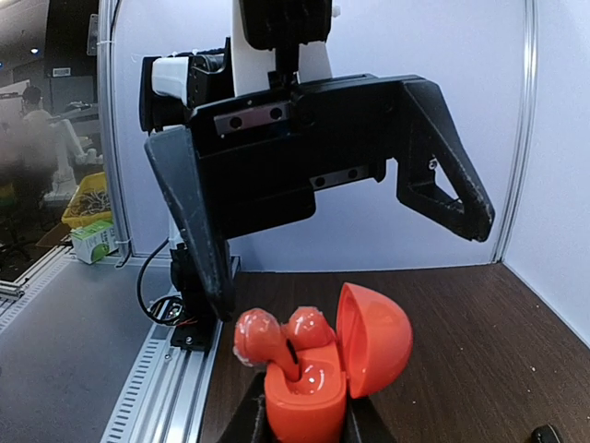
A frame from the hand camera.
Is the point at (86, 45) more than 260 mm from where the picture was taken? -> yes
Tell me how far into the scene the point at (155, 377) sits, measured from the camera. Measure in mm. -> 393
If you stretched a string from the point at (155, 377) straight to the point at (303, 195), how long would it be? Measure in mm. -> 403
Could you tell me how far apart the point at (312, 196) and the point at (86, 45) really are? Measure in mm. -> 830
how far is the point at (572, 195) from the point at (285, 56) in real life
Measure in mm. -> 721
